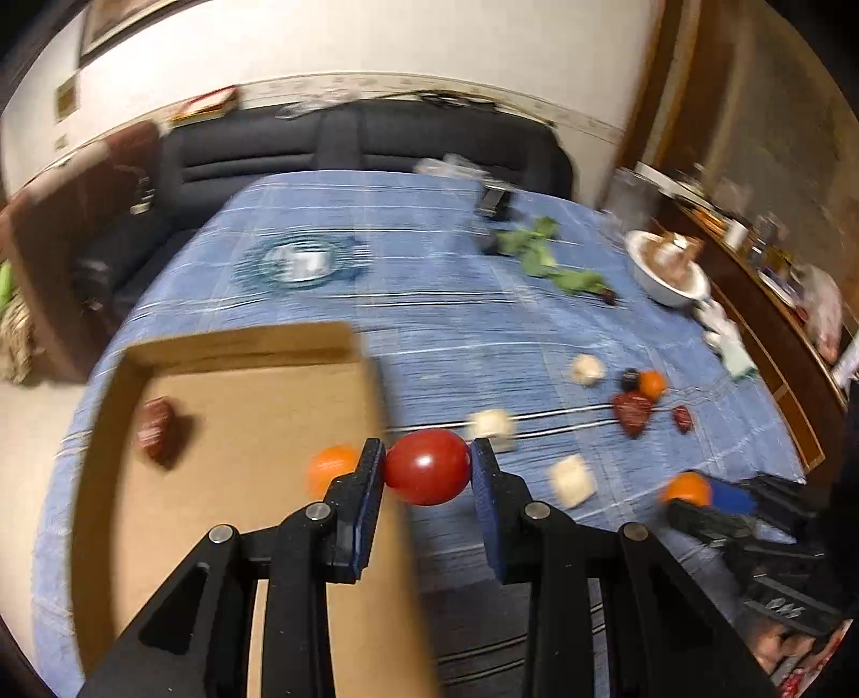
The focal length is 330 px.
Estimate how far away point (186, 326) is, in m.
0.25
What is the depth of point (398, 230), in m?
0.41
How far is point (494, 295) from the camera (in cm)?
34.4
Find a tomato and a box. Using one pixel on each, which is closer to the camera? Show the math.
Tomato: pixel (428, 467), depth ≈ 10.6 cm
Box: pixel (242, 430), depth ≈ 19.9 cm
Comparison: 10.6 < 19.9
Closer: tomato
